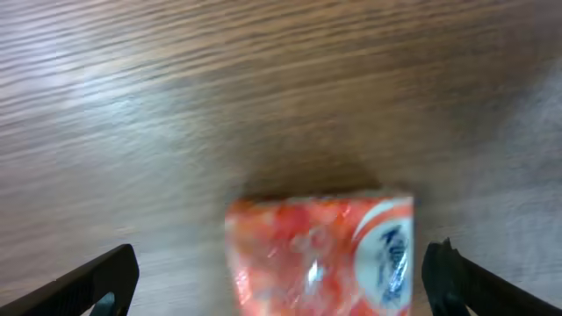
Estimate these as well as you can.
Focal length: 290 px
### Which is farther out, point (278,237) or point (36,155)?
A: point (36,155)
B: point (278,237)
A

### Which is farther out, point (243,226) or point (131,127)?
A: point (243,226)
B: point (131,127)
B

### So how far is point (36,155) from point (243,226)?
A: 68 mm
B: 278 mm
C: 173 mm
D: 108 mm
D

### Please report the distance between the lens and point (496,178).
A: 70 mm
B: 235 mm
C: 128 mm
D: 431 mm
C

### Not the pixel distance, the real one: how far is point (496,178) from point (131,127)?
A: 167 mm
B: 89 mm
A

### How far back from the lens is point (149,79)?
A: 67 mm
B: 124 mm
B

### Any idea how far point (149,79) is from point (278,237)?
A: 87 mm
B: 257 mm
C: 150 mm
A

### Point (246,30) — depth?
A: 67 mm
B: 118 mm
B

